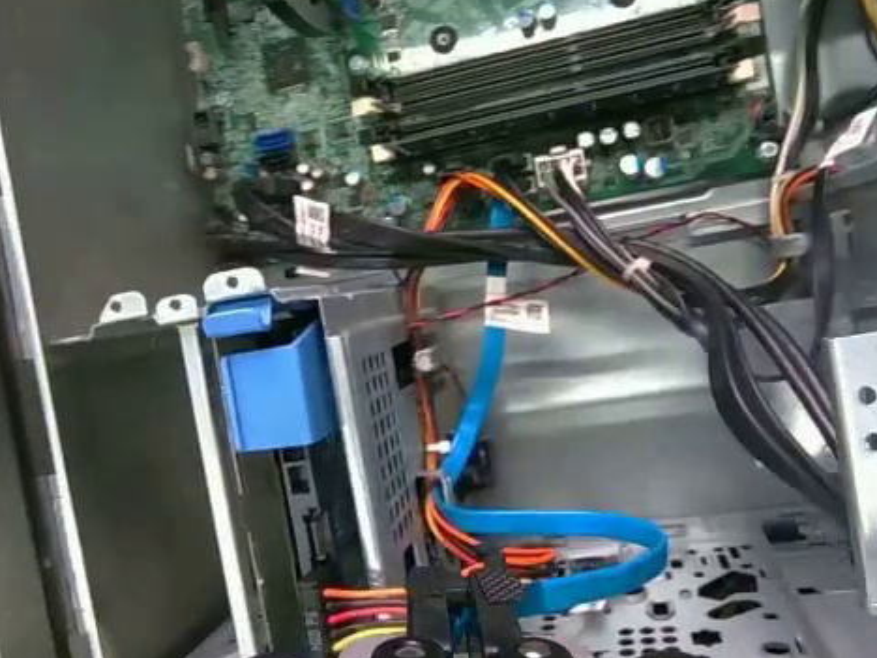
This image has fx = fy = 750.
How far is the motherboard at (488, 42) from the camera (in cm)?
30.9
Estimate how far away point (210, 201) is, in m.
0.319
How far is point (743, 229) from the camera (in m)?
0.287
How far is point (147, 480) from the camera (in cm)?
23.9
